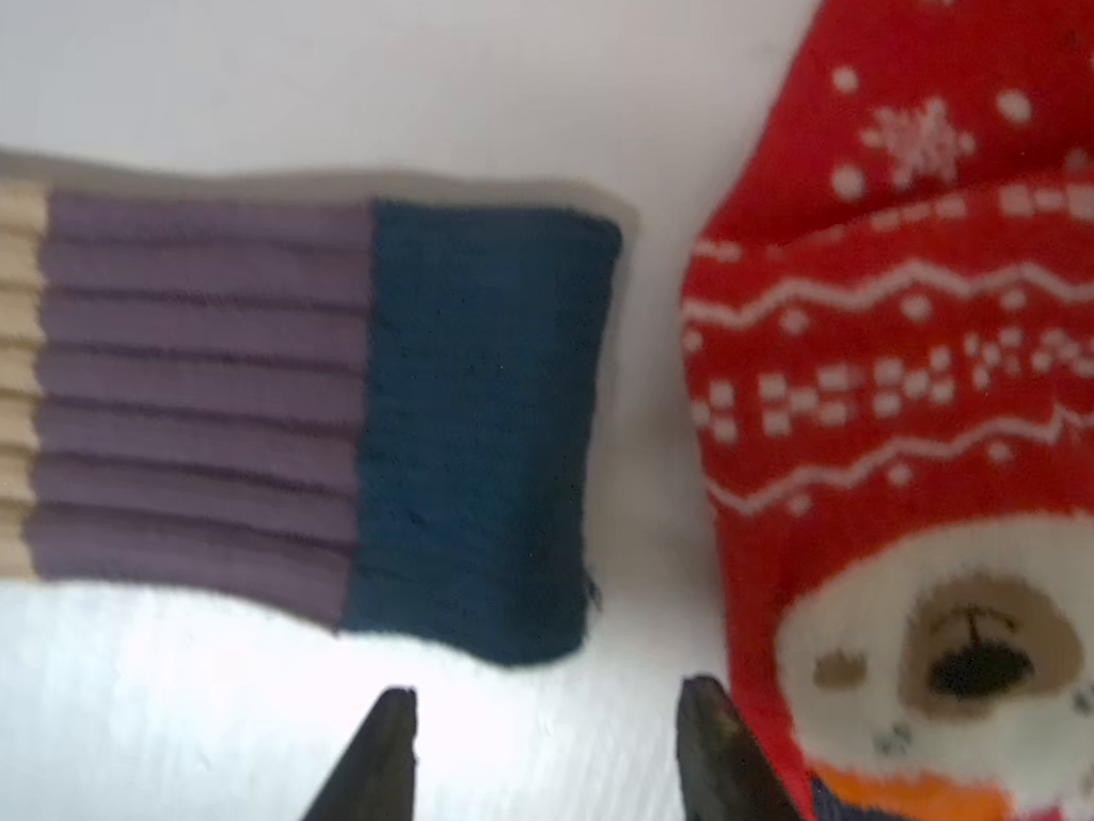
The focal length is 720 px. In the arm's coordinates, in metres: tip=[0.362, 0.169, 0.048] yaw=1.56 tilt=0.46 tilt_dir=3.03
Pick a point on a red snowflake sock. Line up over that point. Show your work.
Red snowflake sock: at (1050, 252)
Where the gripper would land: (519, 622)
Error right in the image ≈ 0.085 m
Error up in the image ≈ 0.064 m
Image right, in the arm's axes = (cos(yaw), sin(yaw)) = (cos(1.56), sin(1.56)) = (0.011, 1.000)
Image up, in the arm's axes = (-sin(yaw), cos(yaw)) = (-1.000, 0.011)
Move = error right · image right + error up · image up = 0.085 · (0.011, 1.000) + 0.064 · (-1.000, 0.011) = (-0.063, 0.086) m
Target = tip + move = (0.362, 0.169) + (-0.063, 0.086) = (0.299, 0.255) m
Length of the move = √((-0.063)² + 0.086²) = 0.107 m
Lined up before moving (within 0.02 m)? 0.107 ≥ 0.02, so no
